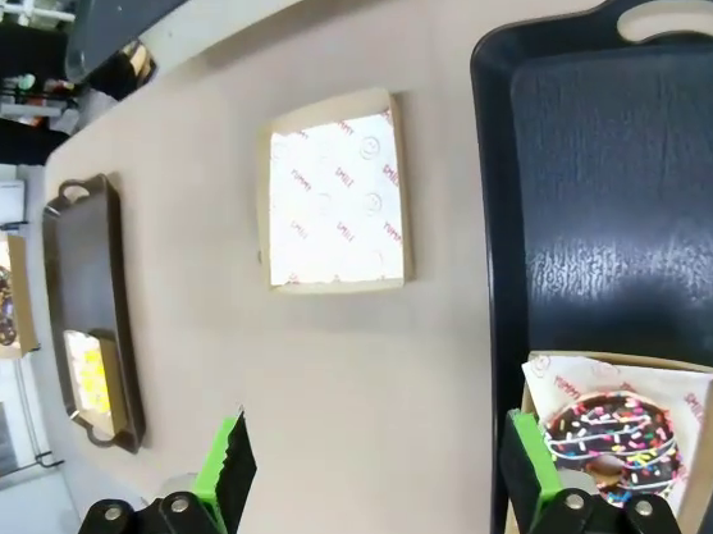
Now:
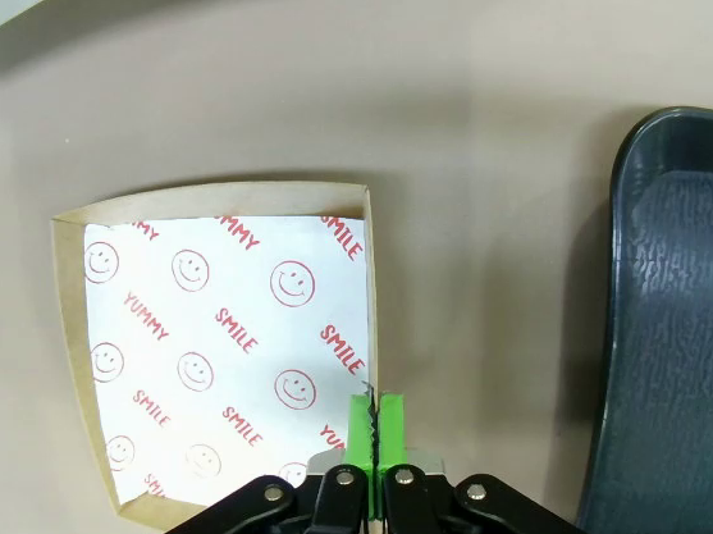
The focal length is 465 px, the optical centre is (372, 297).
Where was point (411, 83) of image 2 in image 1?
[401, 50]
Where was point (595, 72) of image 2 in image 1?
[483, 24]
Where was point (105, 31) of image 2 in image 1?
[270, 46]
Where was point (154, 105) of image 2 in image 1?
[295, 77]
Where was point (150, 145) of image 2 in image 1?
[294, 95]
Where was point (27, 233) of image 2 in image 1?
[229, 148]
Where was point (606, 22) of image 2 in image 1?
out of view
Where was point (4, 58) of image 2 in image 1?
[214, 63]
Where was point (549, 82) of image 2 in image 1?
[460, 35]
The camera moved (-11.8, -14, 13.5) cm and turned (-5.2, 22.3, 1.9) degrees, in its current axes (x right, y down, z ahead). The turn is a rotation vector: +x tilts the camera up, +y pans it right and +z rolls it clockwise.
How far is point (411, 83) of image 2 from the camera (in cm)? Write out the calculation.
In image 1: (401, 50)
Lens distortion: too large to triangulate
Depth by eye ~ 14.9 cm
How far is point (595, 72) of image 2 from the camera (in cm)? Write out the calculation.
In image 1: (483, 24)
Lens distortion: too large to triangulate
Depth by eye ~ 13.8 cm
